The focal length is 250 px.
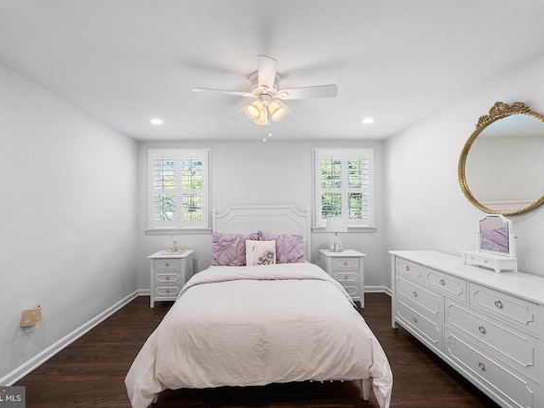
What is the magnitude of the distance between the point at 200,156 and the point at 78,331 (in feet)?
8.97

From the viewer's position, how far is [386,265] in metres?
4.14

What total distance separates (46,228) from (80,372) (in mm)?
1288

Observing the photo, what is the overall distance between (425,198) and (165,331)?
313 cm

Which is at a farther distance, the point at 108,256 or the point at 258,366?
the point at 108,256

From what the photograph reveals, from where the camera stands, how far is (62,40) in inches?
64.3

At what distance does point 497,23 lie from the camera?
5.16 feet

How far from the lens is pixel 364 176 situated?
4253 millimetres

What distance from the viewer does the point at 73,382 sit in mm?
1957

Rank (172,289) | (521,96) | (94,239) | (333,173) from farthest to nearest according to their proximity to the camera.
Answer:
(333,173)
(172,289)
(94,239)
(521,96)

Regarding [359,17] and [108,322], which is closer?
[359,17]

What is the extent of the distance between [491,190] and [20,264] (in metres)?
4.03

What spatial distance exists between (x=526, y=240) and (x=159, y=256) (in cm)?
385

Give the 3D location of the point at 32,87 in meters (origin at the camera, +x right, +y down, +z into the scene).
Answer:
(-2.08, -1.01, 2.15)

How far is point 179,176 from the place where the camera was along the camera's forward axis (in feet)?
13.5

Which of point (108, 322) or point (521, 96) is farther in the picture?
point (108, 322)

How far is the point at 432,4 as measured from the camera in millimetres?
1412

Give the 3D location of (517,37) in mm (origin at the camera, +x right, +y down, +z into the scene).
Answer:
(1597, -1083, 1705)

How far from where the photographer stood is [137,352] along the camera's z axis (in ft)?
7.95

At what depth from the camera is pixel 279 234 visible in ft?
12.9

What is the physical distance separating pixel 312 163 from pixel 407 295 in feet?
7.67

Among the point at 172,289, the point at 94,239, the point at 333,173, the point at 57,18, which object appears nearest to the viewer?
the point at 57,18

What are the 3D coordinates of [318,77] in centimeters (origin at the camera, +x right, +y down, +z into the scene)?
(39, -106, 215)
